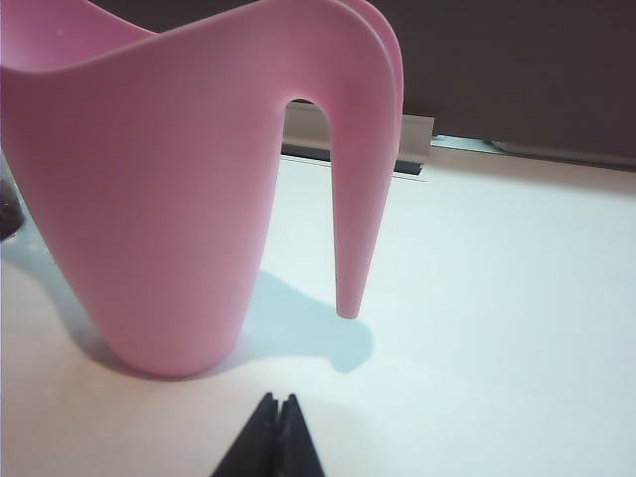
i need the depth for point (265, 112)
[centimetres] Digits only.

18.7

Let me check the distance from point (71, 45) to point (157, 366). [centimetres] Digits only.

18.5

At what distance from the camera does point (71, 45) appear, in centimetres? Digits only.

24.2

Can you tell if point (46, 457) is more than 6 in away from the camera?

Yes

